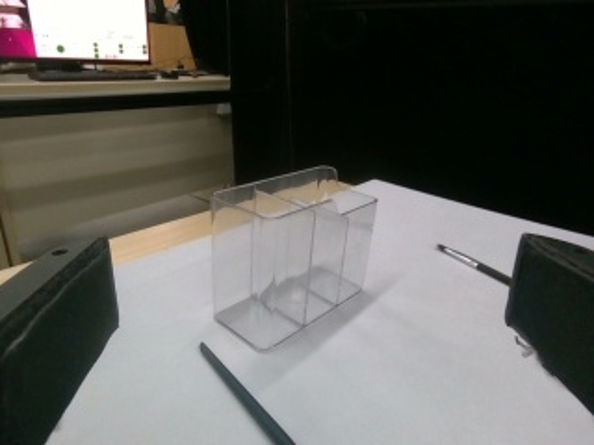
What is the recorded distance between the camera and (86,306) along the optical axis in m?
0.072

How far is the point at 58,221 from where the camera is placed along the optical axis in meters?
1.389

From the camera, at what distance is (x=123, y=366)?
9.95 inches

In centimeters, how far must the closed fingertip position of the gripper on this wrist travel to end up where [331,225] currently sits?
17.5

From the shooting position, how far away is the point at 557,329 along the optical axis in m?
0.080

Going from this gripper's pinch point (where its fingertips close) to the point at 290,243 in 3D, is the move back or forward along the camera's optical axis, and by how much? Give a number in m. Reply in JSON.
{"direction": "forward", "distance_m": 0.144}

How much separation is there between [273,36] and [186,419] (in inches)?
54.01

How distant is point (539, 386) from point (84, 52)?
1.792 meters

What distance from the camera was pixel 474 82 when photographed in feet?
3.746

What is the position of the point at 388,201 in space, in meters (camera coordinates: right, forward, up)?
(0.131, 0.592, 0.031)

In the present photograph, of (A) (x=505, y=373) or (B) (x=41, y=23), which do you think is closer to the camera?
(A) (x=505, y=373)

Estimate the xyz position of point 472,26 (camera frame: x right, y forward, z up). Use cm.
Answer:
(47.2, 111.8, 53.1)

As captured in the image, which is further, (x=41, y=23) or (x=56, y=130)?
(x=41, y=23)

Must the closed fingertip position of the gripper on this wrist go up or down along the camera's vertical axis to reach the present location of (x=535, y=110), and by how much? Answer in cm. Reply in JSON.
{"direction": "up", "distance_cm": 29.3}

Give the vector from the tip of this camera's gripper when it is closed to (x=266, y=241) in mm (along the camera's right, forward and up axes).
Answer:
(-21, 130, -4)

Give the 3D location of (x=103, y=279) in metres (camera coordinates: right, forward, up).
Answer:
(-0.039, 0.079, -0.011)

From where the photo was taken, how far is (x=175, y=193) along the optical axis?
1761 mm

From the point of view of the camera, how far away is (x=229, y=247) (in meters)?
0.267

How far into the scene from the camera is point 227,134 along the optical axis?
6.271ft

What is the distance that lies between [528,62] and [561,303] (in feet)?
3.872

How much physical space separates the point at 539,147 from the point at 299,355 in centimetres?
104.7

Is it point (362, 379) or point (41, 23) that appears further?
point (41, 23)

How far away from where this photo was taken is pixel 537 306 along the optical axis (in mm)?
85

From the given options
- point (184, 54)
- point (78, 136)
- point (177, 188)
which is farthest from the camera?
point (184, 54)

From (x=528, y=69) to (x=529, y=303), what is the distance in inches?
46.17

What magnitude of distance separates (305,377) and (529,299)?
0.197 meters

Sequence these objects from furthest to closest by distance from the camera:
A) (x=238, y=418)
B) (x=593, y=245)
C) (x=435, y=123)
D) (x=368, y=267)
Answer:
(x=435, y=123) → (x=593, y=245) → (x=368, y=267) → (x=238, y=418)
